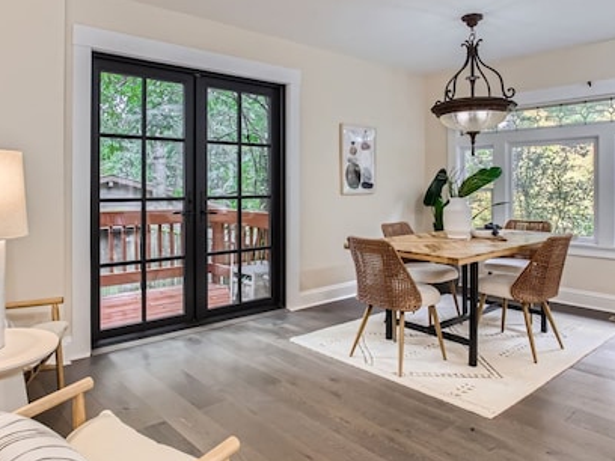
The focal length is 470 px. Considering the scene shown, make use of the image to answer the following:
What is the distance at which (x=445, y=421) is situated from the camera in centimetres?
254

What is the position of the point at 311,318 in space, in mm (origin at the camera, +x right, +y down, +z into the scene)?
(24, 794, 4351)

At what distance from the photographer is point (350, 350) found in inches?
138

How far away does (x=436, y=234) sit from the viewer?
4341mm

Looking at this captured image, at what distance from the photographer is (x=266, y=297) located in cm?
463

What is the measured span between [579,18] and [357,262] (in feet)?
9.17

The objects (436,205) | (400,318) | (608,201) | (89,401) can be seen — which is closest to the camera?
(89,401)

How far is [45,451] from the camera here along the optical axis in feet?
3.32

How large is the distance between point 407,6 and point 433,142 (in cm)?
262

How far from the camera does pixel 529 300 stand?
338cm

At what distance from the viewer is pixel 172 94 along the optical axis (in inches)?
147

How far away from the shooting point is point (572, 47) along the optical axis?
4685 millimetres

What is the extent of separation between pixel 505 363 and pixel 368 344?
0.94 meters

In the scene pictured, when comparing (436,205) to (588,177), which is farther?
(436,205)

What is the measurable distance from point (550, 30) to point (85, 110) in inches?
157

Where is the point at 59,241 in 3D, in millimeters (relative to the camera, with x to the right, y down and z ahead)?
(-1710, 73, 3137)

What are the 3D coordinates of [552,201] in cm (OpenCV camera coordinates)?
(257, -33, 506)

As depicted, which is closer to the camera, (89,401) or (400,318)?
(89,401)

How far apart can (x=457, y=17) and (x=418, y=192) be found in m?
2.60

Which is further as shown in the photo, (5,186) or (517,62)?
(517,62)

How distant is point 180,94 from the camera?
378 cm

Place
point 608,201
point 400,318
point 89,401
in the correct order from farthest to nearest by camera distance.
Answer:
point 608,201
point 400,318
point 89,401

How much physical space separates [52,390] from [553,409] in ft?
9.27
